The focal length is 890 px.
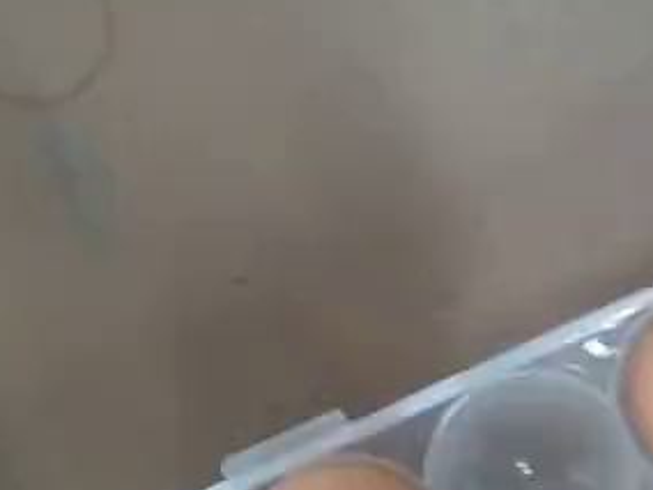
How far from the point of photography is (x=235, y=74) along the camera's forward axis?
23.5 centimetres

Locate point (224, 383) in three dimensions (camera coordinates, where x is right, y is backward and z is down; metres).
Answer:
(-0.026, -0.240, 0.036)

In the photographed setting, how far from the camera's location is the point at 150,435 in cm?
24.3

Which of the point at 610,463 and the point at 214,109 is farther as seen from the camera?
the point at 214,109

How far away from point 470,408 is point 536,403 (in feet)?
0.053

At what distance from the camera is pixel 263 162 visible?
0.236 metres

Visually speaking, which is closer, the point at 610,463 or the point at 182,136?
the point at 610,463

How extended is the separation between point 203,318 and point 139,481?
1.86 inches

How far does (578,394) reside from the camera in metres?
0.203

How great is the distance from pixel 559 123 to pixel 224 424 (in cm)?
11.8

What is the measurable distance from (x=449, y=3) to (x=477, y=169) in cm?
4.3

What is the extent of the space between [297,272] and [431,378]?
4.5 cm

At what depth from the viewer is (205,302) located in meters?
0.239

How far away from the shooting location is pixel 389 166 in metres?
0.231

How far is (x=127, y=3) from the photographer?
23.8cm

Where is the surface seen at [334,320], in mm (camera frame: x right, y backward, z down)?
(3, -235, 20)

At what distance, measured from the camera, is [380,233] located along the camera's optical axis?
233 mm

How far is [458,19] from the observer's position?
227 mm

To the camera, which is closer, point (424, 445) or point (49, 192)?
point (424, 445)

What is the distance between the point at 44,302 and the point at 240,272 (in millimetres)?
51

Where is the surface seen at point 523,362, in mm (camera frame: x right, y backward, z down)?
(45, -200, 27)
